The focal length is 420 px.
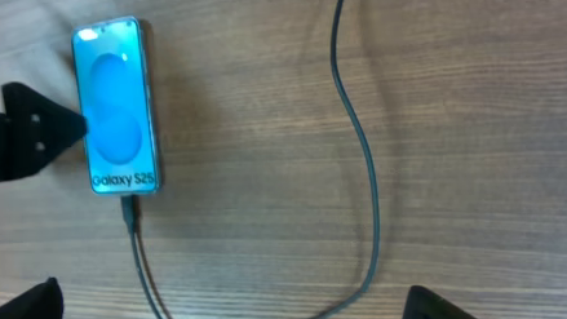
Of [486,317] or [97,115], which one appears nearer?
[486,317]

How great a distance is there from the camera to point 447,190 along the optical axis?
309mm

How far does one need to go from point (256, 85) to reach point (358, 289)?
0.17 m

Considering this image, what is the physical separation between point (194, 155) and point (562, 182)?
0.851 ft

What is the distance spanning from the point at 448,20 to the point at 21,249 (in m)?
0.43

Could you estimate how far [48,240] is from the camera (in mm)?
385

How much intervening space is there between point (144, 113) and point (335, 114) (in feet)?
0.51

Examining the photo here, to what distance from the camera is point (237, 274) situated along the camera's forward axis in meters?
0.35

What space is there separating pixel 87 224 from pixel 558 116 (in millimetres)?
378

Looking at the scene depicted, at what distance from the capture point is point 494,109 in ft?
0.97

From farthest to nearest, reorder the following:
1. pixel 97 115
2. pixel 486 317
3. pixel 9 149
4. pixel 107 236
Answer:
pixel 107 236 > pixel 97 115 > pixel 486 317 > pixel 9 149

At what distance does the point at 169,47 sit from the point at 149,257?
18.4 cm

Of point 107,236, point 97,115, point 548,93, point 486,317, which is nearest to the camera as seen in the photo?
point 548,93

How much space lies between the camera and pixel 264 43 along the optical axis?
0.32 m

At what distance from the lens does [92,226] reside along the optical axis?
0.37 metres

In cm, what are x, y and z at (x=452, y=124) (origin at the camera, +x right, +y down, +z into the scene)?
(11.5, -2.4, 30.3)

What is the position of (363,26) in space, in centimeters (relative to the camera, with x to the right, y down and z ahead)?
(5.6, -9.5, 30.5)

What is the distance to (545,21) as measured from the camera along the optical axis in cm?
28.4

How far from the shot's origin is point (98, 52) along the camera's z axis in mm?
340

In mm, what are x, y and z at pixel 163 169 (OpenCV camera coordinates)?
(-103, 9, 350)

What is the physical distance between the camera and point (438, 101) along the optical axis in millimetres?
302

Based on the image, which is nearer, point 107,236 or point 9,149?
point 9,149

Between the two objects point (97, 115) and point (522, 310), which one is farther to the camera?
point (97, 115)
